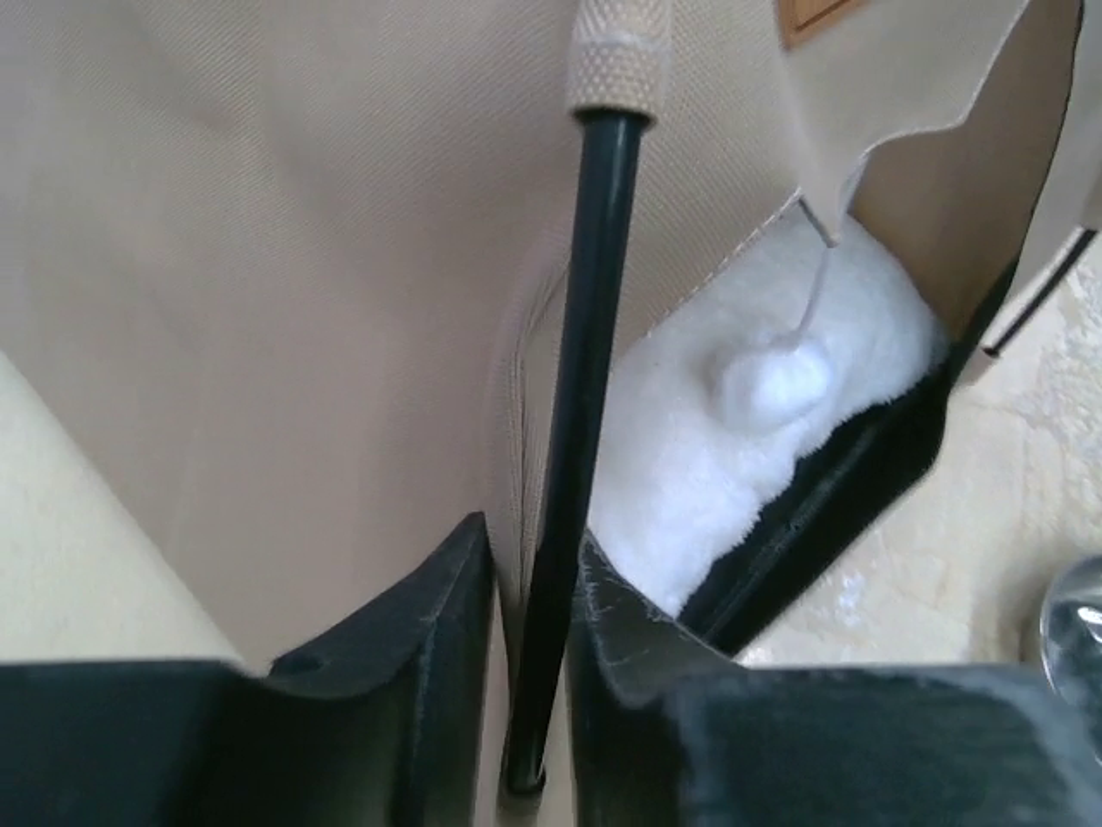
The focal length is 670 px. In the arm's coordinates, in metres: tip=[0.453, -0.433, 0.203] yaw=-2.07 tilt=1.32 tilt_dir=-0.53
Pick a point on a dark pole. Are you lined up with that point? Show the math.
Dark pole: at (577, 431)
Going straight down, the gripper lands at: (525, 529)
Error right in the image ≈ 0.002 m
Error up in the image ≈ -0.007 m (as if seen from straight overhead; perspective puts the point's pixel above the landing spot)
Image right, in the arm's axes = (cos(yaw), sin(yaw)) = (cos(-2.07), sin(-2.07)) = (-0.479, -0.878)
Image up, in the arm's axes = (-sin(yaw), cos(yaw)) = (0.878, -0.479)
Move = error right × image right + error up × image up = 0.002 × (-0.479, -0.878) + (-0.007) × (0.878, -0.479) = (-0.007, 0.002) m
New position = tip + move = (0.453, -0.433) + (-0.007, 0.002) = (0.446, -0.431) m
Length of the move = √((-0.007)² + 0.002²) = 0.007 m
Lined up (within 0.02 m)? 0.007 < 0.02, so yes
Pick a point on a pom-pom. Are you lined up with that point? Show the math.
Pom-pom: at (770, 383)
Going straight down, the gripper lands at: (525, 529)
Error right in the image ≈ 0.089 m
Error up in the image ≈ 0.073 m
Image right, in the arm's axes = (cos(yaw), sin(yaw)) = (cos(-2.07), sin(-2.07)) = (-0.479, -0.878)
Image up, in the arm's axes = (-sin(yaw), cos(yaw)) = (0.878, -0.479)
Move = error right × image right + error up × image up = 0.089 × (-0.479, -0.878) + 0.073 × (0.878, -0.479) = (0.021, -0.113) m
New position = tip + move = (0.453, -0.433) + (0.021, -0.113) = (0.474, -0.546) m
Length of the move = √(0.021² + (-0.113)²) = 0.115 m
Lined up (within 0.02 m)? 0.115 ≥ 0.02, so no
